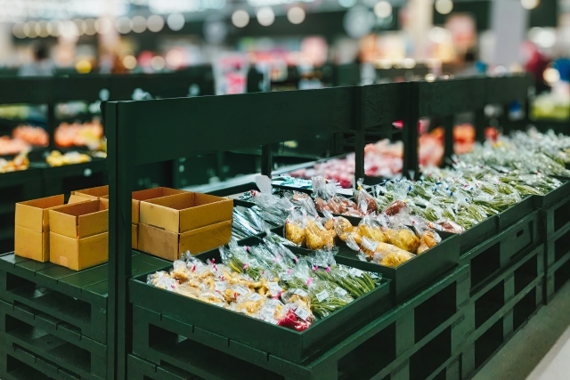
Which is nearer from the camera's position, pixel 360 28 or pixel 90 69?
pixel 90 69

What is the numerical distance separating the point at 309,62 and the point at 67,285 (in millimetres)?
18470

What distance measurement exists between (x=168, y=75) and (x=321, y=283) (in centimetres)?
567

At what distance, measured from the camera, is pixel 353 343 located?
81.1 inches

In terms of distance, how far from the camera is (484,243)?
3027mm

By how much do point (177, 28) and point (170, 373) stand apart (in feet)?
80.1

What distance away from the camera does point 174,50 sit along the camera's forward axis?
83.0 feet

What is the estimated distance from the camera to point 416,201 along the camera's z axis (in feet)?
11.0

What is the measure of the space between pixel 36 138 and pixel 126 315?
20.6 feet

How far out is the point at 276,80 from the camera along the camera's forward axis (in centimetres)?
974

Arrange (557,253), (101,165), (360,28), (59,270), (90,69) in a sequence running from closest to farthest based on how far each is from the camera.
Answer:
(59,270) → (557,253) → (101,165) → (90,69) → (360,28)

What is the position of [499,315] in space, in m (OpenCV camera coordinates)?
(1.11, 0.65, 3.21)

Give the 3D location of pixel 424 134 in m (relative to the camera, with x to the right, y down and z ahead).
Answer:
(1.74, -0.69, 7.76)

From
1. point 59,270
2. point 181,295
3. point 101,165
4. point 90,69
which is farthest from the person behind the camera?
point 90,69

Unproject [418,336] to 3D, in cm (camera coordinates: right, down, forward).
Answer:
(55, 60, 256)

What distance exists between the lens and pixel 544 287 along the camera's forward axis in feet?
12.9

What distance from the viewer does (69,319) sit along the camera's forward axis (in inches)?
95.4

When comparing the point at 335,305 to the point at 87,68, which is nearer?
the point at 335,305

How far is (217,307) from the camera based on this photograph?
2.05 m

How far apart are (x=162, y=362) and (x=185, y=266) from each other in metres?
0.38

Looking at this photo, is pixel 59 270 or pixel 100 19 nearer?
pixel 59 270

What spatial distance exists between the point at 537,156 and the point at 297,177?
6.15 ft

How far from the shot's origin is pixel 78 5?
61.6 ft
